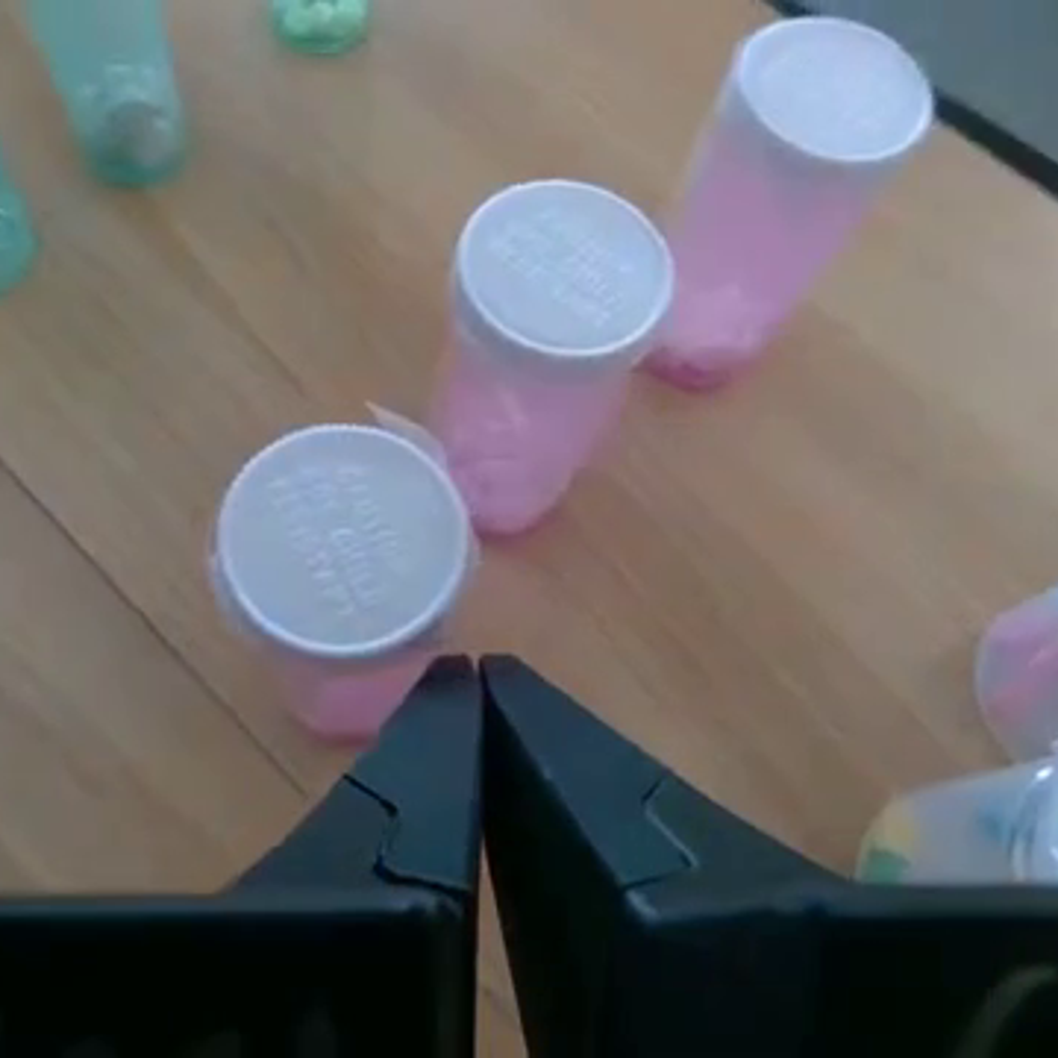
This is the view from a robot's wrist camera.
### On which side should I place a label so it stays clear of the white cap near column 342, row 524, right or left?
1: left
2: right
2

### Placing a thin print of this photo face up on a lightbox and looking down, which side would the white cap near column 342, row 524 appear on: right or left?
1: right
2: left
2

